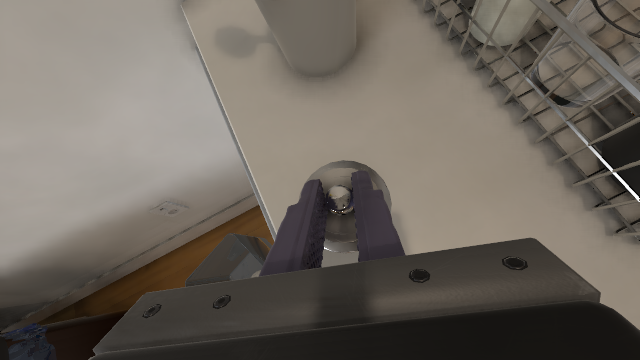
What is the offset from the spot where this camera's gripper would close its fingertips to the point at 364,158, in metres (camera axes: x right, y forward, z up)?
(0.035, 0.108, 0.031)

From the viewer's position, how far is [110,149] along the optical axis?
0.605 m

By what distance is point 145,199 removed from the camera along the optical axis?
2.761 feet

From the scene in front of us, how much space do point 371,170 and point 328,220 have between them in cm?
4.8

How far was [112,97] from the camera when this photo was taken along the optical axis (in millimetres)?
499

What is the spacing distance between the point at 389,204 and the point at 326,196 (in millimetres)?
46

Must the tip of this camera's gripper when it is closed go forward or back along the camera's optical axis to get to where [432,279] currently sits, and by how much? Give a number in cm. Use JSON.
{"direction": "back", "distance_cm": 12.3}

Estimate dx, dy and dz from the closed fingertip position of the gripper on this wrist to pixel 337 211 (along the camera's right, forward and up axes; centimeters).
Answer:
(-0.2, -1.0, -1.2)

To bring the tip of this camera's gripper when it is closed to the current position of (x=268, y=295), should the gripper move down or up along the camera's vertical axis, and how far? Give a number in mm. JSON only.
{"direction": "down", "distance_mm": 22}

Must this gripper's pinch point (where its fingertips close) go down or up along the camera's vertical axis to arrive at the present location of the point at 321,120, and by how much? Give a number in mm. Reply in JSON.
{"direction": "up", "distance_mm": 76}

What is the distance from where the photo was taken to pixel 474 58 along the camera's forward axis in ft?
0.981

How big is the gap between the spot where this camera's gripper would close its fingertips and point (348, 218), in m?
0.021

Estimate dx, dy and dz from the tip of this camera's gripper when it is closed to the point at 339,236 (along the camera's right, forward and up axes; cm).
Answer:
(0.0, 0.3, -3.1)

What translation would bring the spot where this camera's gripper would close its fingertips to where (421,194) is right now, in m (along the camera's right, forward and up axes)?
(0.088, 0.087, -0.007)

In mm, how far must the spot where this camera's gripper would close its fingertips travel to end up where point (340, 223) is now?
23

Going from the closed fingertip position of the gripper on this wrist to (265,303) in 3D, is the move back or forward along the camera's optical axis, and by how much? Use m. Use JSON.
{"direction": "back", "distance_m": 0.118}

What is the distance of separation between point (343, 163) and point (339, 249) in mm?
62

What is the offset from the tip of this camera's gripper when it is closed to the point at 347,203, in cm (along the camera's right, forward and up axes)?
(0.5, -1.1, -0.7)

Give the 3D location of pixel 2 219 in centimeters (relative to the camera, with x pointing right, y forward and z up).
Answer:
(-74.9, 64.4, -9.3)

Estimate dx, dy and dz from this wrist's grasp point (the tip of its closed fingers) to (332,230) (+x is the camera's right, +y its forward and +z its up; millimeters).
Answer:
(-4, 5, -27)
